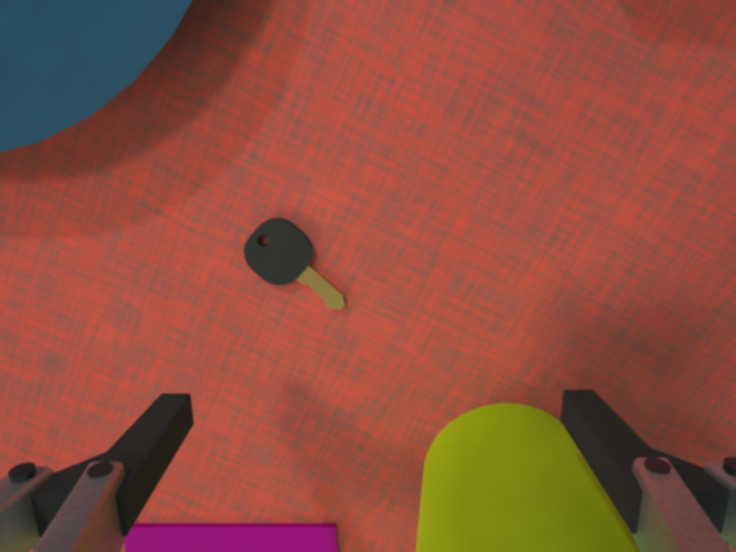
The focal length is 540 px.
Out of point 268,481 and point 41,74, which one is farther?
point 268,481

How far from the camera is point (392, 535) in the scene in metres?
0.213

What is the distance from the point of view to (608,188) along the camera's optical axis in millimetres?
171

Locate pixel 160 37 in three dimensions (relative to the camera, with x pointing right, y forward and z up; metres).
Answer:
(-0.054, 0.139, 0.062)

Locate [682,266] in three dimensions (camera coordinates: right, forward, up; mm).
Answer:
(104, 178, 3)

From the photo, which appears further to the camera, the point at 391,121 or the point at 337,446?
the point at 337,446

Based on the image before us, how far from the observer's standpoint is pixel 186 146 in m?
0.170

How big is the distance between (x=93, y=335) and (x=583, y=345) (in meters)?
0.172

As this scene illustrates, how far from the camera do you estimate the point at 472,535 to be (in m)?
0.133

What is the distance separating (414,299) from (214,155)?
3.17 inches

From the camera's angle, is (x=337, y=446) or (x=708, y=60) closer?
(x=708, y=60)

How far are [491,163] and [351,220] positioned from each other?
0.048 m

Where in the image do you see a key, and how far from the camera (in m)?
(288, 259), 0.177 m

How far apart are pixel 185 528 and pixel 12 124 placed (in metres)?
0.157

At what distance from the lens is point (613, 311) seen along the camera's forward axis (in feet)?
0.601

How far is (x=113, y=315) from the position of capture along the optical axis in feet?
0.616

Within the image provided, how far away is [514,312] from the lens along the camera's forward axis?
0.184 metres

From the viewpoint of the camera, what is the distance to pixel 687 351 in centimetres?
18.7
